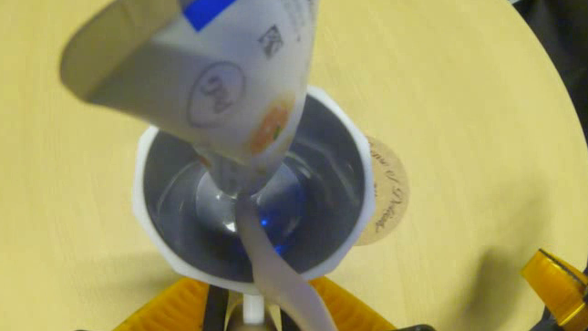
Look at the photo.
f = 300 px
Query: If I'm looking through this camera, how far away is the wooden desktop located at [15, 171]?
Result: Depth: 198mm.
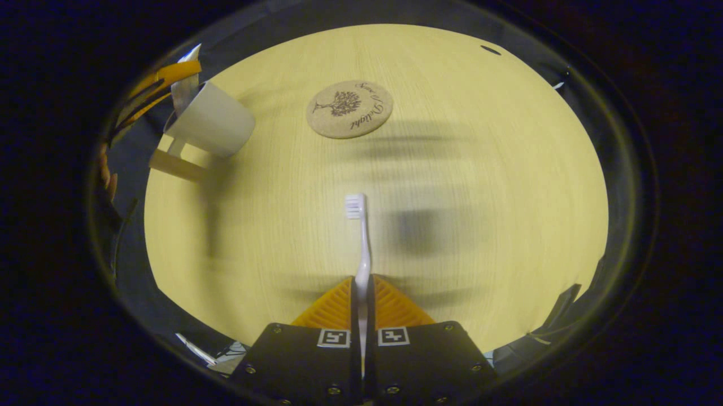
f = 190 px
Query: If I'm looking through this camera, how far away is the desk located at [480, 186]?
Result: Depth: 139mm.
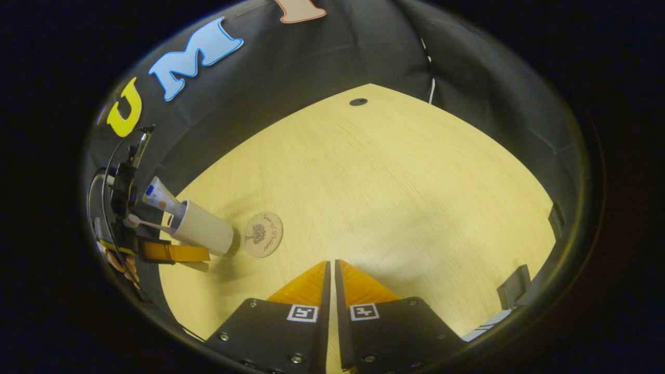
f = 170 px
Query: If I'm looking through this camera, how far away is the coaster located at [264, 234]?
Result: Depth: 267mm.
